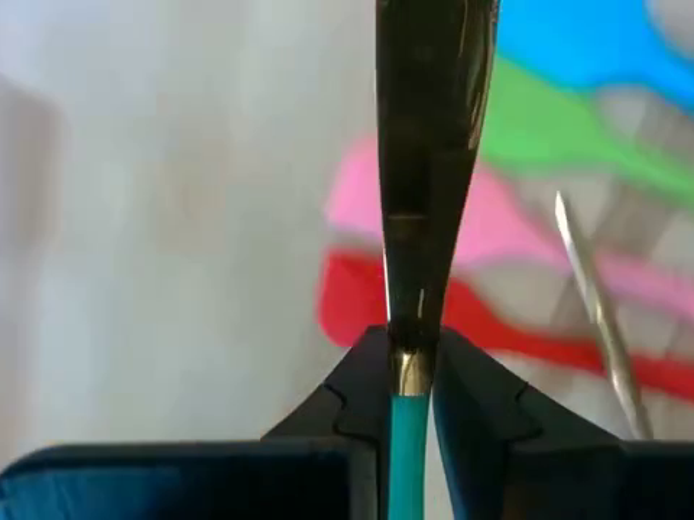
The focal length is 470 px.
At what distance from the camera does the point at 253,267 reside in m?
0.18

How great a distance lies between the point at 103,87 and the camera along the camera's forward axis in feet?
0.56

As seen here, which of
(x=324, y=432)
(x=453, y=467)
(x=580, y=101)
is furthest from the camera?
(x=580, y=101)

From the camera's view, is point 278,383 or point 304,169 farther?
point 278,383

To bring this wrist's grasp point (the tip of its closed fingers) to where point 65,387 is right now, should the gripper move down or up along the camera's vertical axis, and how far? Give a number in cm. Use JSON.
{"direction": "down", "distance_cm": 3.4}

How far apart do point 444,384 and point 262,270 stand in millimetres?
109

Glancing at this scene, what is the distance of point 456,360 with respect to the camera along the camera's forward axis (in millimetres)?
84

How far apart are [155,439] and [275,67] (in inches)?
6.29

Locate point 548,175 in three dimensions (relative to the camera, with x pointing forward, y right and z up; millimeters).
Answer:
(158, 70, 29)

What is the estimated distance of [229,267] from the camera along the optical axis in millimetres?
181

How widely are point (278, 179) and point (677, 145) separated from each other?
0.14 metres

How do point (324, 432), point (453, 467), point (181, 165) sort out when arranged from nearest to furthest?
point (324, 432)
point (453, 467)
point (181, 165)

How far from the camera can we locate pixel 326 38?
15.8 cm

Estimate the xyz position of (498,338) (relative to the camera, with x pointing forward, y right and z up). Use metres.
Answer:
(0.174, 0.057, -0.030)

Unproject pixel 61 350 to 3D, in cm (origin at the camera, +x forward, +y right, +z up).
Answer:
(19.7, -11.8, -3.7)

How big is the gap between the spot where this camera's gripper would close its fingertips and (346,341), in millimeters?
74

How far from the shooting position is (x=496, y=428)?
61 millimetres

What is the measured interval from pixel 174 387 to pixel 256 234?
2.96 inches

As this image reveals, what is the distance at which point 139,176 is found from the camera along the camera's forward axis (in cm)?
17.7

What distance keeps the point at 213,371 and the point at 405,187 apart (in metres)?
0.14

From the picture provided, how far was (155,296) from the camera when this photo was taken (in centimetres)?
18.7

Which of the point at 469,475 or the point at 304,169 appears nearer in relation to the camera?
the point at 469,475

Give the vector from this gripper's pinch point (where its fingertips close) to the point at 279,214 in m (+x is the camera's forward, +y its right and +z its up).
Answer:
(0.065, -0.040, 0.037)

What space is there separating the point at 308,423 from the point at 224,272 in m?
0.13

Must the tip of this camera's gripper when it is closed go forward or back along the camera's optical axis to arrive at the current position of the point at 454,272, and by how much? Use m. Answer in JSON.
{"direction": "forward", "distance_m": 0.061}

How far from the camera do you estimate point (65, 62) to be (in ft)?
0.56

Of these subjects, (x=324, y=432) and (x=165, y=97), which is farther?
(x=165, y=97)
